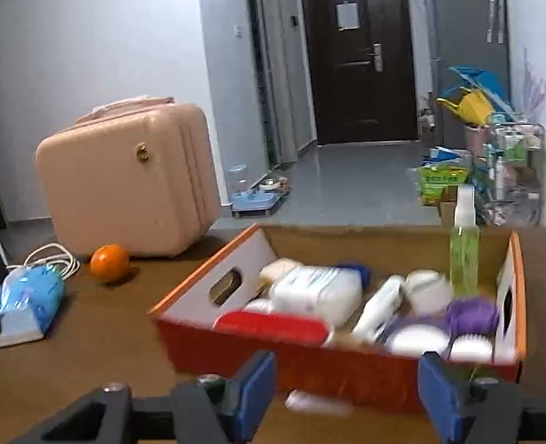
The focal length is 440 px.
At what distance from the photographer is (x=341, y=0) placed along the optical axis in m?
4.341

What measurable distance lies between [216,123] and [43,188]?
2.346 m

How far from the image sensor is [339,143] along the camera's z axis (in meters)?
4.929

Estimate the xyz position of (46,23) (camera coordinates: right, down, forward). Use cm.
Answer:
(-198.4, -168.1, 306.5)

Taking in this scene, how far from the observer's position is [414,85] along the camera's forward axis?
441.1 cm

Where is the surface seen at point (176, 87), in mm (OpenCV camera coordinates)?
(-697, -937, 2915)

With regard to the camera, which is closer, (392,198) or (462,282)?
(462,282)

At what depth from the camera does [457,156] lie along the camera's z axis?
275.9 cm

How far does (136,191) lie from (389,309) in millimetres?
428

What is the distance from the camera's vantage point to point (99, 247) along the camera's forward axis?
2.402 feet

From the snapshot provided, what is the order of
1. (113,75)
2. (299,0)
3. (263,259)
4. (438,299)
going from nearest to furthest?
(438,299) → (263,259) → (113,75) → (299,0)

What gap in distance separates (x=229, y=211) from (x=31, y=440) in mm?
3101

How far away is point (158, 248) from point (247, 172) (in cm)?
271.4

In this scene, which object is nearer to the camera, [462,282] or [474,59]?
[462,282]

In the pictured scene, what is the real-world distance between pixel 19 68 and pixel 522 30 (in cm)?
395.8

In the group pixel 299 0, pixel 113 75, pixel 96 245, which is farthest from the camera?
pixel 299 0

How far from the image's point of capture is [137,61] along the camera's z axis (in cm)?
293.2

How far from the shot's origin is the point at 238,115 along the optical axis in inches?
130.78

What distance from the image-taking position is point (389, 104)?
459.1cm

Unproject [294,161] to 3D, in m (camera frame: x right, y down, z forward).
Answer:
(0.212, -0.609, 4.416)

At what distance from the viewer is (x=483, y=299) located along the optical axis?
406 millimetres

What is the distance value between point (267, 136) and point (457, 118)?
5.772 ft

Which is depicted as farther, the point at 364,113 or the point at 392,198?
the point at 364,113
